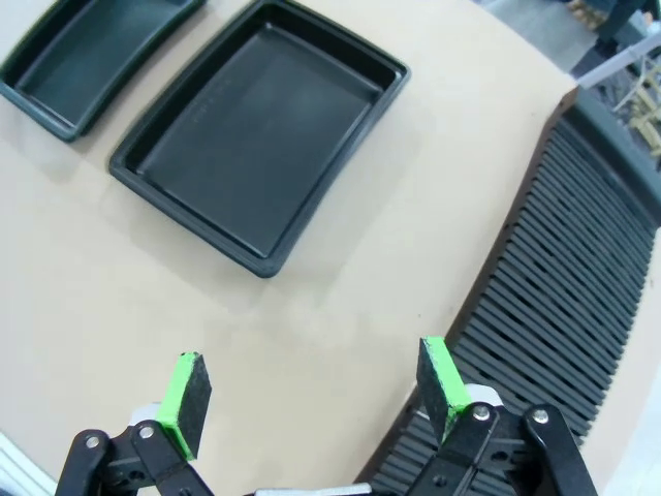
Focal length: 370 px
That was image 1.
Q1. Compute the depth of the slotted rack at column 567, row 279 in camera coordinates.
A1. 0.269 m

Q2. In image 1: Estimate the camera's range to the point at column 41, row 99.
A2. 0.231 m

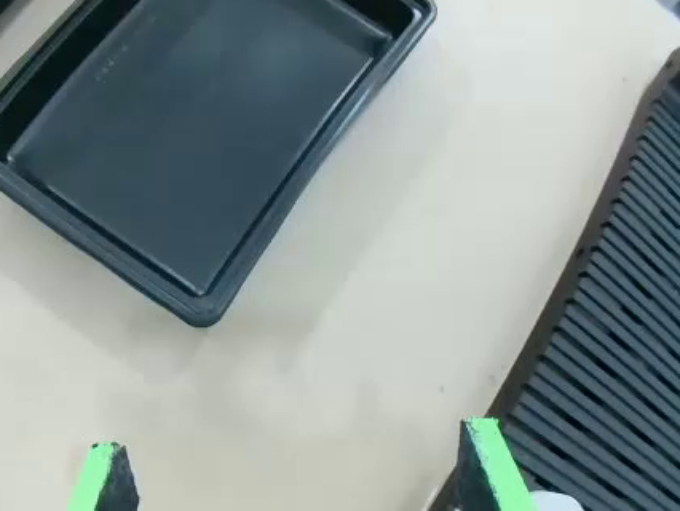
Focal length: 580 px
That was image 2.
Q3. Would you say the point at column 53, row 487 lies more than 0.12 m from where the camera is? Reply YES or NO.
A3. YES

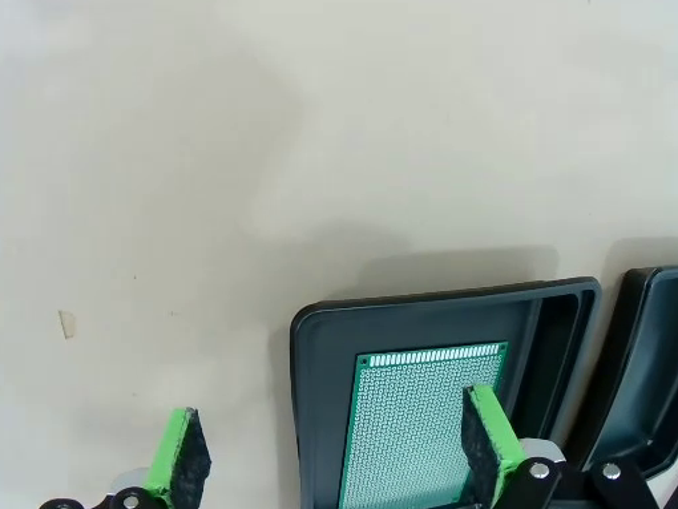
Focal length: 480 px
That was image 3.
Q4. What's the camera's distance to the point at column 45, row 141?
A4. 0.142 m

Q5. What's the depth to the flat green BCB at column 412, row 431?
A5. 0.231 m

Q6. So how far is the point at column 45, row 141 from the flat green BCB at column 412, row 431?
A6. 0.209 m

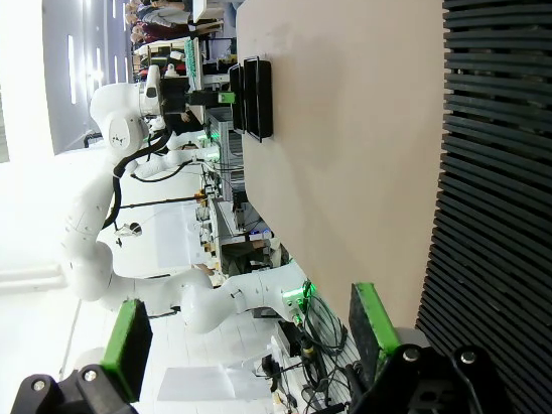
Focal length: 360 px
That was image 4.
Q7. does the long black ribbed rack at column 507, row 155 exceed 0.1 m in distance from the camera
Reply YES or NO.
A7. YES

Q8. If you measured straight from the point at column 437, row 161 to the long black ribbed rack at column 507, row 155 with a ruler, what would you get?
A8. 0.100 m

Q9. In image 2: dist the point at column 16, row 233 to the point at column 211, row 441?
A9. 0.127 m

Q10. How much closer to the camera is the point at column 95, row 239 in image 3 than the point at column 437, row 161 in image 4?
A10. 0.145 m

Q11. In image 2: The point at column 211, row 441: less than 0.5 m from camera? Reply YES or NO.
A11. YES

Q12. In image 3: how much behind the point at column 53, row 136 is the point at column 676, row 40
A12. 0.050 m

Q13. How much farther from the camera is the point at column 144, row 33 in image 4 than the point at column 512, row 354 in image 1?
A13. 4.162 m

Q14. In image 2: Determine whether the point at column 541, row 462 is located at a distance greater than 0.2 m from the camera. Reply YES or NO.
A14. YES

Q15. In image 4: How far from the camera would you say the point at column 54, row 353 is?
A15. 2.876 m

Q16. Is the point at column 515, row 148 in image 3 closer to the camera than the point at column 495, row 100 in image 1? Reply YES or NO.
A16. YES

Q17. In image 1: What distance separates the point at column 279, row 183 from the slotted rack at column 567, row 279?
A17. 0.243 m

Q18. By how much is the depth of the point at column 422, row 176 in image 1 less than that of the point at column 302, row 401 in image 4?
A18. 0.877 m

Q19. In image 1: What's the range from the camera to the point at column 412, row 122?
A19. 0.283 m

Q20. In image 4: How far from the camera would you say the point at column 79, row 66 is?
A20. 4.404 m

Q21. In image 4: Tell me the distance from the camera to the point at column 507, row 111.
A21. 0.198 m

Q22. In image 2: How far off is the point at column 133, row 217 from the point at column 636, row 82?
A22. 0.306 m

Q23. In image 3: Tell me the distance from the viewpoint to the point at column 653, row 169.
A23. 0.216 m

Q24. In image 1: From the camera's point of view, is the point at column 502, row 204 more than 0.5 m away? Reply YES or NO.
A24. NO

